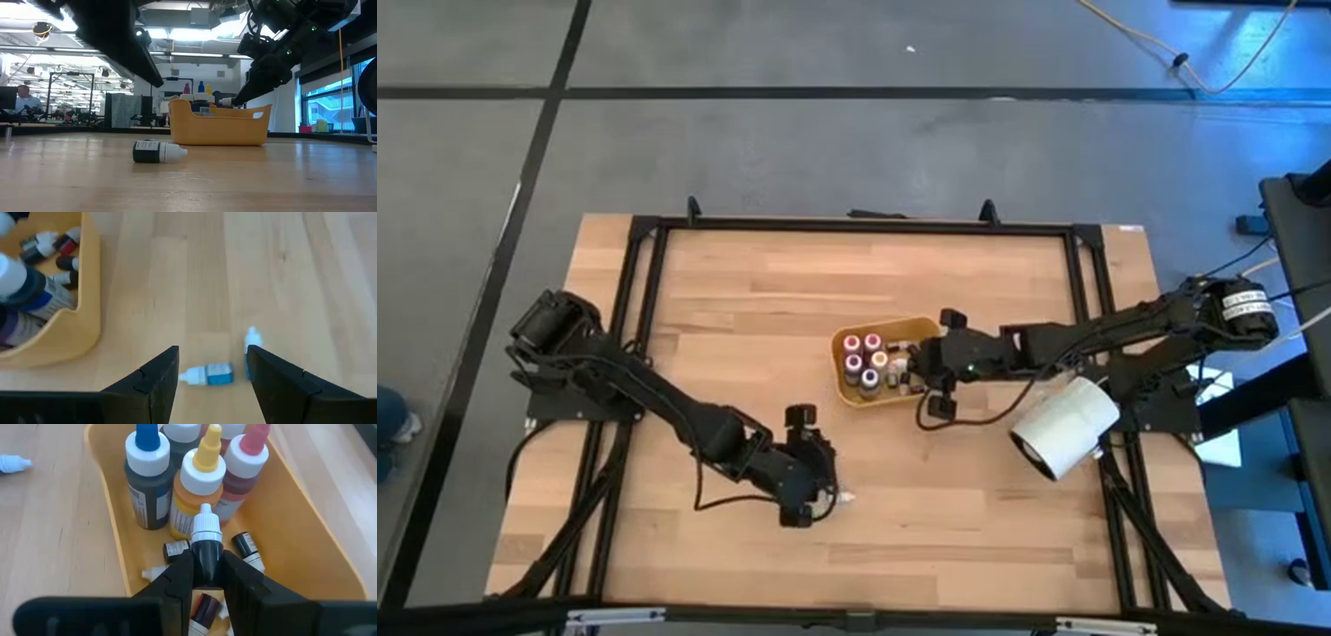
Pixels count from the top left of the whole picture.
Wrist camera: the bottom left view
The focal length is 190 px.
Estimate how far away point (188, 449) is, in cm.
13.5
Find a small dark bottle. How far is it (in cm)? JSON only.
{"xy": [205, 544], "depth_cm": 9.5}
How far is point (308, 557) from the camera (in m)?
0.146
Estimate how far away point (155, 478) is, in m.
0.120
